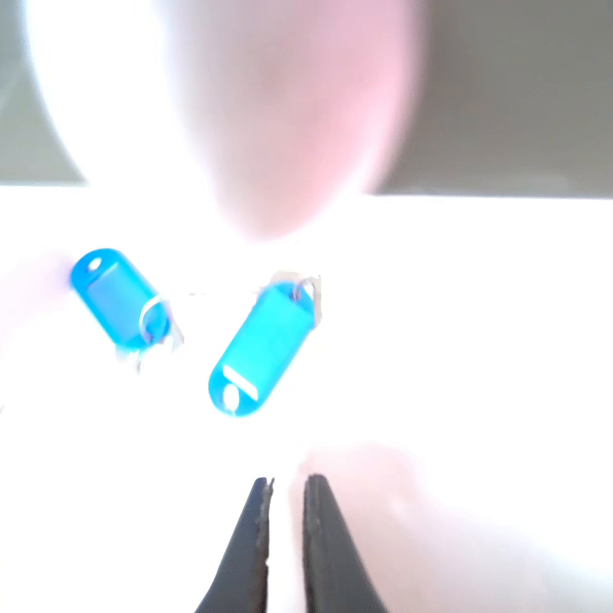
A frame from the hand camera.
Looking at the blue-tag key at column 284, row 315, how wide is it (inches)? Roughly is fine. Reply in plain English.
The breadth of the blue-tag key at column 284, row 315 is about 1 in.
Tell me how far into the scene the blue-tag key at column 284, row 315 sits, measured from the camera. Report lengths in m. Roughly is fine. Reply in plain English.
The camera sees the blue-tag key at column 284, row 315 at a depth of 0.14 m.
